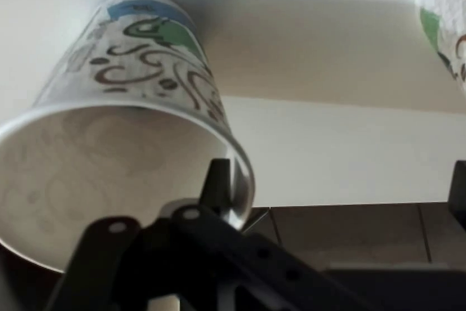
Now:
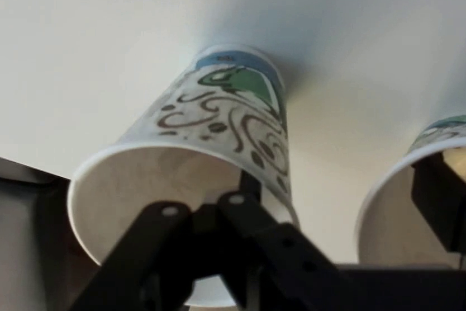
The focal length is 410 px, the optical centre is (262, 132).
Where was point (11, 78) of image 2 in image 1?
out of view
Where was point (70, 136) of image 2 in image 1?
hidden
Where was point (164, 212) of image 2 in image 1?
on the gripper
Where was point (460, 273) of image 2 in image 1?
on the gripper
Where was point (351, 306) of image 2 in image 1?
on the gripper
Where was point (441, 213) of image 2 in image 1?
on the gripper
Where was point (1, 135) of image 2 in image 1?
out of view
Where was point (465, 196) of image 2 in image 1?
on the gripper
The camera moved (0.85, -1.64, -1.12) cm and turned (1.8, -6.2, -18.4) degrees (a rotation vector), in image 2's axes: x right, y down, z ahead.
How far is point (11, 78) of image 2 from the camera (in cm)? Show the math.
Same point in image 1: out of view, so can't triangulate
Depth ~ 26.7 cm
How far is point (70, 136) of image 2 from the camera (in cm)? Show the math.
Same point in image 1: hidden, so can't triangulate
Depth ~ 29.0 cm
